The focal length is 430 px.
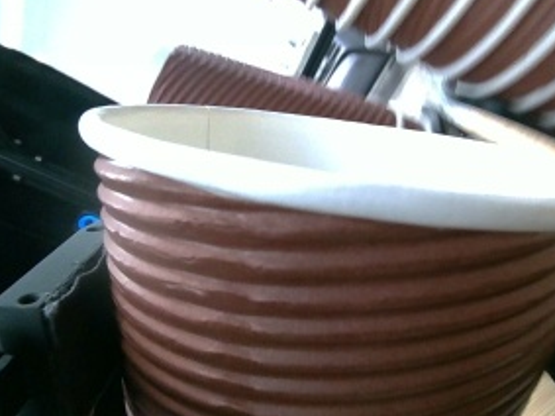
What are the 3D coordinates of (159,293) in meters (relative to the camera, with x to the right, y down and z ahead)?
(-0.015, 0.011, 0.056)

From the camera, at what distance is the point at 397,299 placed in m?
0.049

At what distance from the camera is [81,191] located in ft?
4.827

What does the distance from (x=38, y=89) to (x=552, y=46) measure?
1.596 meters

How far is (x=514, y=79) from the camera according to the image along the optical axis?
0.151 meters

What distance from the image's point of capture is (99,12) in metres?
1.595

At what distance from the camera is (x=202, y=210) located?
4.9cm

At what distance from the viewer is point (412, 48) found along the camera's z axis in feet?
0.523

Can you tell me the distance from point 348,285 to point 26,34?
1.897 meters

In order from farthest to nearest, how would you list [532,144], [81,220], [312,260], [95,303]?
[81,220], [532,144], [95,303], [312,260]

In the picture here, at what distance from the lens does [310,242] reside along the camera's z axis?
0.153 feet

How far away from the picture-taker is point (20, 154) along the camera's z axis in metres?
1.473

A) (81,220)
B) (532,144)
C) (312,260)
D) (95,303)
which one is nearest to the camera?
(312,260)

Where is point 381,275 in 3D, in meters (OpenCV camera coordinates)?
(0.012, 0.008, 0.048)

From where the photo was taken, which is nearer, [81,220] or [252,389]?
[252,389]

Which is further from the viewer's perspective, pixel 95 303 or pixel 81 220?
pixel 81 220

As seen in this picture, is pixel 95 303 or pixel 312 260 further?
pixel 95 303

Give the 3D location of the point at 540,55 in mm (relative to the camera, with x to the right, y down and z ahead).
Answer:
(88, -51, 141)

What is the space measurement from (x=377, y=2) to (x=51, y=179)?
5.051 ft

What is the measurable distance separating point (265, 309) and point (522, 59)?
14.2 centimetres

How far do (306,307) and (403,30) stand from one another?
0.136 metres

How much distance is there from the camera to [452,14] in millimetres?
139
